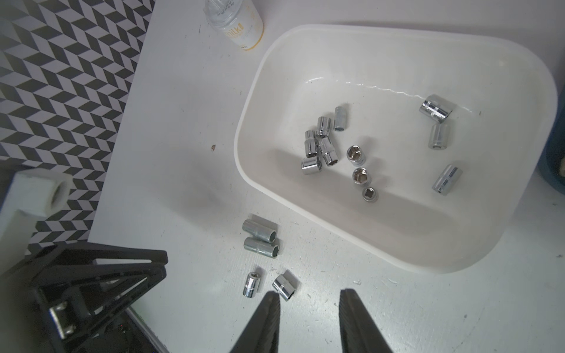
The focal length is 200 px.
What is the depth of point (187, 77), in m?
0.374
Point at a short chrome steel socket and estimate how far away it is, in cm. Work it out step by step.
Pixel: (326, 147)
Edge pixels: (322, 138), (333, 164)
Size in pixels = √((333 - 322)² + (164 - 138)²) = 28 px
Actual size ≈ 3.2 cm
Distance = focal length · actual size / size in pixels = 200 · 3.2 / 28 = 22.9 cm
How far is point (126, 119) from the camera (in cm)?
45.2
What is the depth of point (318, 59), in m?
0.231
